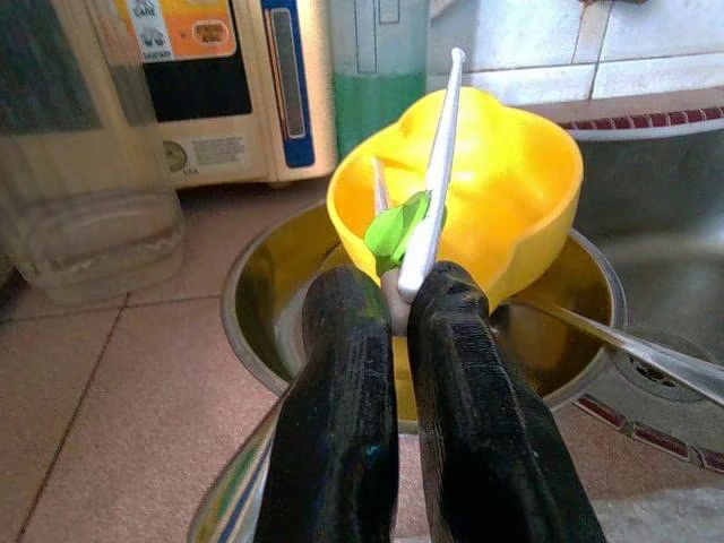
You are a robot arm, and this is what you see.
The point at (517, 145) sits 221 mm from the camera.
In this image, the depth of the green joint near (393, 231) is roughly 122 mm.
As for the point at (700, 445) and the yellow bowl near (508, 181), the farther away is the yellow bowl near (508, 181).
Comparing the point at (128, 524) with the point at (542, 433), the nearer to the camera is the point at (542, 433).
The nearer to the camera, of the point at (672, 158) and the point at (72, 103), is the point at (72, 103).
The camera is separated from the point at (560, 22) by 452 mm.
